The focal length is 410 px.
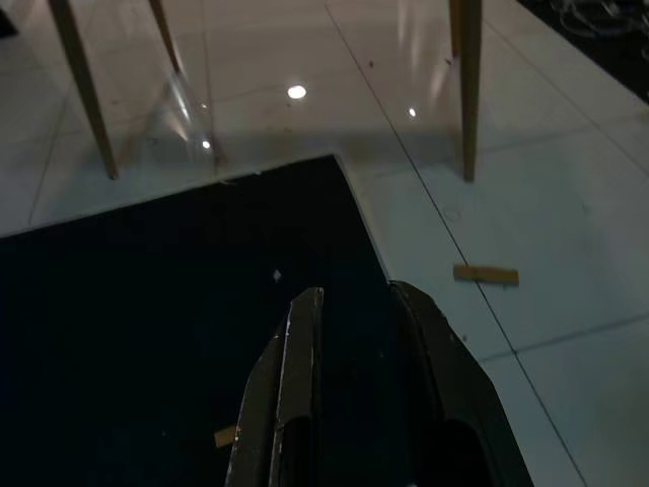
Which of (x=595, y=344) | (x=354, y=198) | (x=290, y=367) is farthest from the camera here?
(x=354, y=198)

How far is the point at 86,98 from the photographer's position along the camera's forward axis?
1.052 m

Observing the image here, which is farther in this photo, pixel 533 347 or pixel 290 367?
pixel 533 347

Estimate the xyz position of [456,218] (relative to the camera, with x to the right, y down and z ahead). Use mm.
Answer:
(331, -51, 1038)

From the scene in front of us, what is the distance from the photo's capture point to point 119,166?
126.7cm

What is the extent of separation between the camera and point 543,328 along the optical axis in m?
0.855

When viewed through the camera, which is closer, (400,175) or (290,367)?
(290,367)

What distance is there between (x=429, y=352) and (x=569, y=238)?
1.052m

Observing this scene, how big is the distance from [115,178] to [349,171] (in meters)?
0.700

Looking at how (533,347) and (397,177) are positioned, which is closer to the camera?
(533,347)

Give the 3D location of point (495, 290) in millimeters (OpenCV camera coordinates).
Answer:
(375, 114, 910)

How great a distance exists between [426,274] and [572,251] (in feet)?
1.129

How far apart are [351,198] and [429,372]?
1042mm

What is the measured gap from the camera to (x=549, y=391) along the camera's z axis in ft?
2.577

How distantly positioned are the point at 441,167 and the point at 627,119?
57.8 cm

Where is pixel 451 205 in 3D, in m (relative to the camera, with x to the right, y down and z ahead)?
(0.327, -0.086, 1.065)

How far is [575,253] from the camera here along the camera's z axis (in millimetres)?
948

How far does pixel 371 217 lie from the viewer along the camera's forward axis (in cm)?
106.2

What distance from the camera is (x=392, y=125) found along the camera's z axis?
128.8 cm

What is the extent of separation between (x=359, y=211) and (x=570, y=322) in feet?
1.752

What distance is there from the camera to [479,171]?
113.0cm

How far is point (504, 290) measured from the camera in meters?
0.908

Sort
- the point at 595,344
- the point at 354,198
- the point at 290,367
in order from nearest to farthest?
the point at 290,367 < the point at 595,344 < the point at 354,198
